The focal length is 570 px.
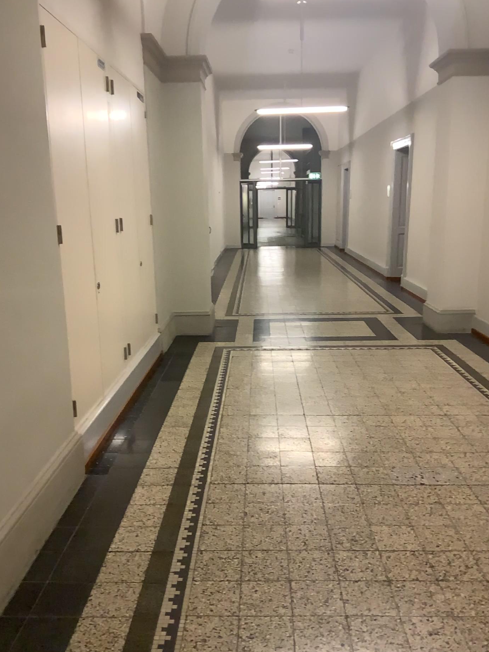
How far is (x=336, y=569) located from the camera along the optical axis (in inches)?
94.9

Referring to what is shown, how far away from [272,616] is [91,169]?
276 cm

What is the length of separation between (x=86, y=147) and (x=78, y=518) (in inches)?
85.5

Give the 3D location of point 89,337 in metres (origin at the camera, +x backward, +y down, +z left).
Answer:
(-3.57, 0.07, 0.98)

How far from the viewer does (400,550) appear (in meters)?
2.52

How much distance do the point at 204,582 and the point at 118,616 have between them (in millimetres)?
362

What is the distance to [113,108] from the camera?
4.16 m

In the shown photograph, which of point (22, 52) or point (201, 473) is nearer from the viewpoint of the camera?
point (22, 52)

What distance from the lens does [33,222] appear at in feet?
8.40

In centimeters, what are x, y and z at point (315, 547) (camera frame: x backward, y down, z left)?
(-256, 99, -32)

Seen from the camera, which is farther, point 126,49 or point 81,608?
point 126,49

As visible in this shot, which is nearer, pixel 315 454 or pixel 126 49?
pixel 315 454

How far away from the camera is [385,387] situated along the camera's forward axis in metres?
4.63

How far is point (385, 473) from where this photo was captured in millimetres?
3221

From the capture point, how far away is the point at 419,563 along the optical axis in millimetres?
2429

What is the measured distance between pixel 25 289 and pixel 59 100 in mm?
1200

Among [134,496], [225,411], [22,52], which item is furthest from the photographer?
[225,411]

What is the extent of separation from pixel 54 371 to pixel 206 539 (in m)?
1.11

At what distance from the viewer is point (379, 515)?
279 cm

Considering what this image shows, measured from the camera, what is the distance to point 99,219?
3753 mm

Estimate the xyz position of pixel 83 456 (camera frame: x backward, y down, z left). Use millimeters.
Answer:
(-3264, 752, 922)

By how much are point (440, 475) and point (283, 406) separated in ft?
4.56

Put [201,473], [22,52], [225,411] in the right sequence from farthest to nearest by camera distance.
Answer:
[225,411], [201,473], [22,52]
